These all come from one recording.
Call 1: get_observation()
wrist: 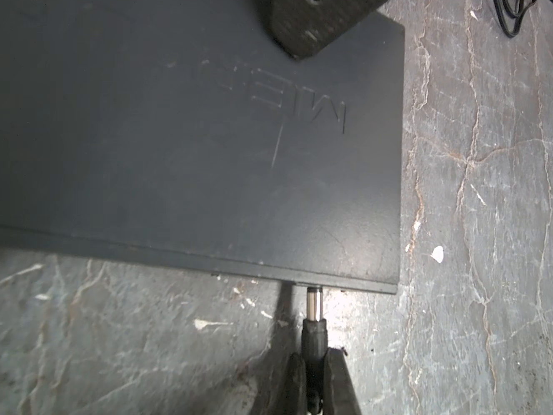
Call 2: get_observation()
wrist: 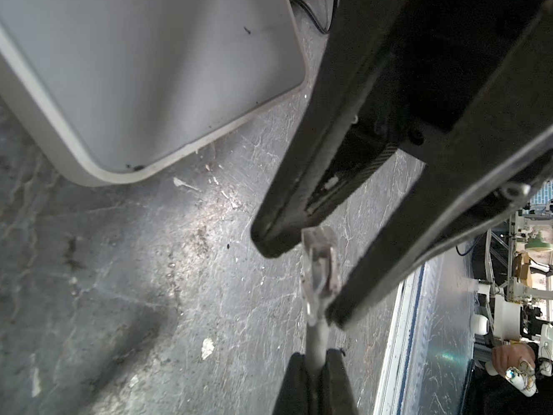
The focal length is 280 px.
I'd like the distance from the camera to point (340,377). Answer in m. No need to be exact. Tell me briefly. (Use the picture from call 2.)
Roughly 0.08 m from the viewpoint.
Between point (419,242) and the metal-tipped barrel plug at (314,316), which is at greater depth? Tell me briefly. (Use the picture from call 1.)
Looks like point (419,242).
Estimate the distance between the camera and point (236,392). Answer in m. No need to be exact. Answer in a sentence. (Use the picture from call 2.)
The depth is 0.13 m.
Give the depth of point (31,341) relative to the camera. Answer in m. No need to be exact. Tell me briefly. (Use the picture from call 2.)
0.09 m from the camera.
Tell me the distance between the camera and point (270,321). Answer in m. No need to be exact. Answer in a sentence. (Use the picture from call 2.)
Its depth is about 0.15 m.
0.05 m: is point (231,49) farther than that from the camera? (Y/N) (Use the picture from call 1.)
Y.
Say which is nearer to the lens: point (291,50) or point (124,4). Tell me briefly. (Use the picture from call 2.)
Point (124,4), I think.
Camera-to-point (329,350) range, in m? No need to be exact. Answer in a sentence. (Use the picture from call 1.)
It's roughly 0.09 m from the lens.
